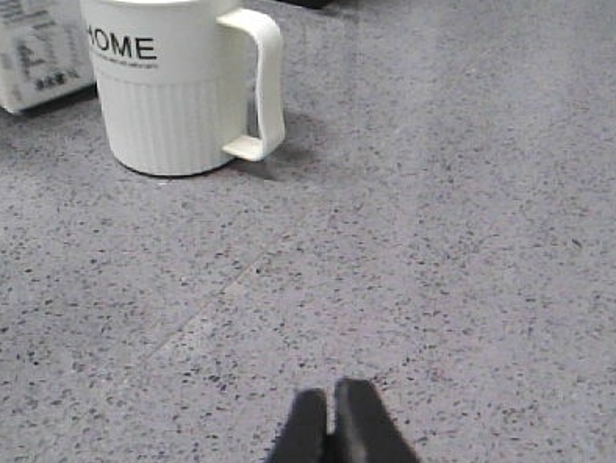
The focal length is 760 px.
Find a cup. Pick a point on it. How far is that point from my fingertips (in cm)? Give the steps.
Where the fingertips would meet: pixel (337, 441), depth ≈ 11.7 cm
Cup: pixel (168, 24), depth ≈ 33.8 cm
Ahead = object depth − fingertip depth = 33.8 − 11.7 = 22.1 cm
Right of the fingertips ≈ -7.4 cm
Down from the fingertips ≈ -12.4 cm
Total distance = √(ahead² + right² + down²) = √(22.1² + (-7.4)² + (-12.4)²) = 26.4 cm
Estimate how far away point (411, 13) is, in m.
0.59
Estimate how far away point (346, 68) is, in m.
0.51
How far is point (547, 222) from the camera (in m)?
0.37
